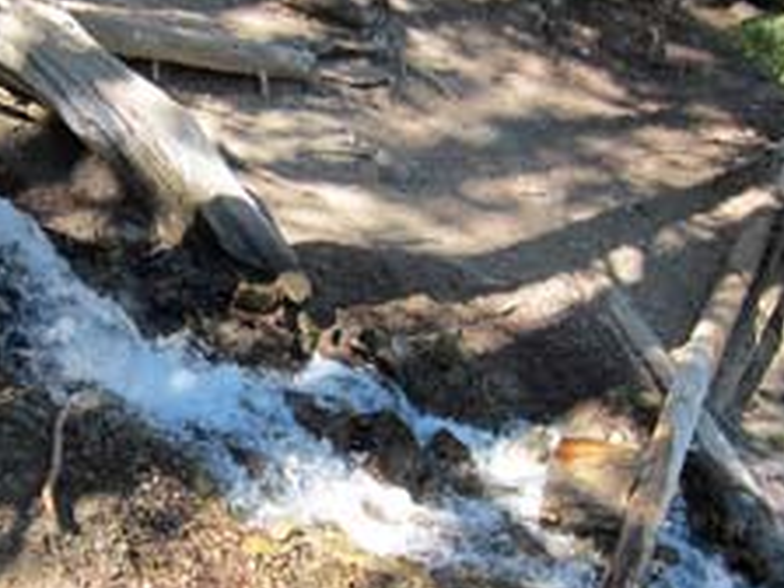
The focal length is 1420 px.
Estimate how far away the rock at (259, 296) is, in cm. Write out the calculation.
Endpoints: (230, 298), (283, 299)
True size ≈ 37.5 cm
Size in the image = sqrt((283 - 230)^2 + (299 - 298)^2) = 53 px
Distance = focal length * true size / size in the image = 1420 * 37.5 / 53 = 1004.7 cm
